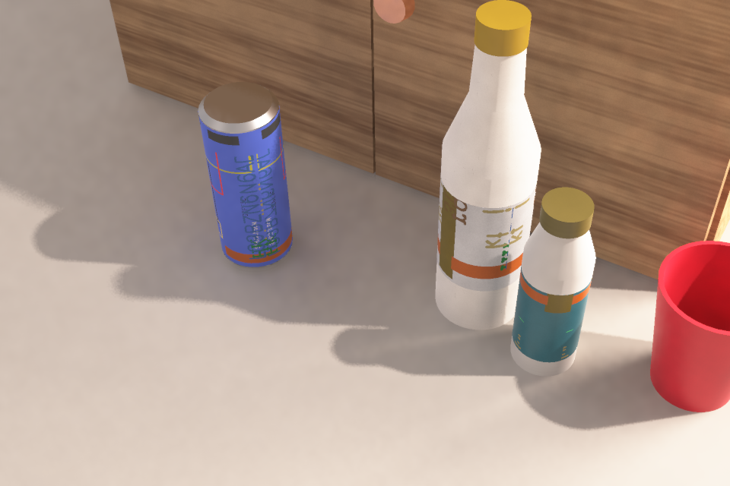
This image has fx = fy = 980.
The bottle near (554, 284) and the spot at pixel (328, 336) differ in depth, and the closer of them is the bottle near (554, 284).
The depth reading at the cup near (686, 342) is 577 mm.
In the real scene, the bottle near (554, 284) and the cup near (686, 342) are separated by 83 mm, point to point.
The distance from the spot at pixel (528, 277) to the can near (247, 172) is 197 mm.
